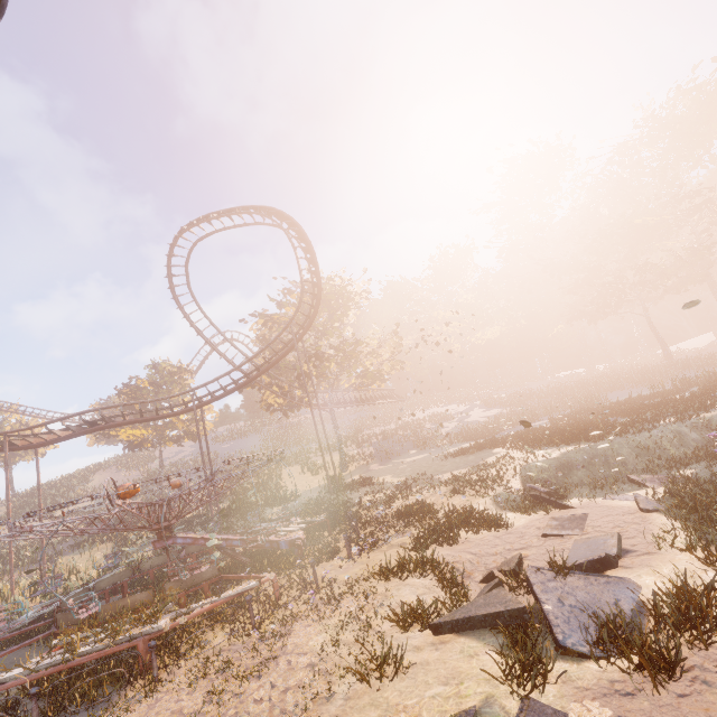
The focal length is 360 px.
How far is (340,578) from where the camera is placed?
10.1 m

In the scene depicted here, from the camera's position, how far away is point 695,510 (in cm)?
860

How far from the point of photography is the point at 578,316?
5288 centimetres

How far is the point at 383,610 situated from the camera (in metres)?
7.80

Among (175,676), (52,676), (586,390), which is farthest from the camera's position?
(586,390)

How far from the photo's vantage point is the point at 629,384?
40812 millimetres

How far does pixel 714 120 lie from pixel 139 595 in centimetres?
7698

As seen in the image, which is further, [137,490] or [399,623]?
[137,490]

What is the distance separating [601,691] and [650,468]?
1059 centimetres

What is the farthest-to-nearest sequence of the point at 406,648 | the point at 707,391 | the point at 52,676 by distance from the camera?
the point at 707,391
the point at 52,676
the point at 406,648

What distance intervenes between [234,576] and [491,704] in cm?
836

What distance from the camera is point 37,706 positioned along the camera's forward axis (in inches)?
262

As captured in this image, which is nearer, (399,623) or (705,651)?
(705,651)

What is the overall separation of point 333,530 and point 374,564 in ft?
20.5

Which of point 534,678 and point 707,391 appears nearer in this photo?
point 534,678

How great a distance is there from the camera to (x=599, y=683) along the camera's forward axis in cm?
466

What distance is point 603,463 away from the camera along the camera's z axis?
1393 cm

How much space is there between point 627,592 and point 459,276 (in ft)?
197

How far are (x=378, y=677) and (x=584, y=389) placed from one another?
4594cm

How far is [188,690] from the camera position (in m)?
6.57

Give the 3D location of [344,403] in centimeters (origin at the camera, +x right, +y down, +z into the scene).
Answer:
(-153, 496, 3919)

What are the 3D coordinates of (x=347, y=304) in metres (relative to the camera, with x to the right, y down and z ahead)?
(-1.12, -5.71, 37.69)

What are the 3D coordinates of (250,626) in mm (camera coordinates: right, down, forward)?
(-2584, 6414, 8570)
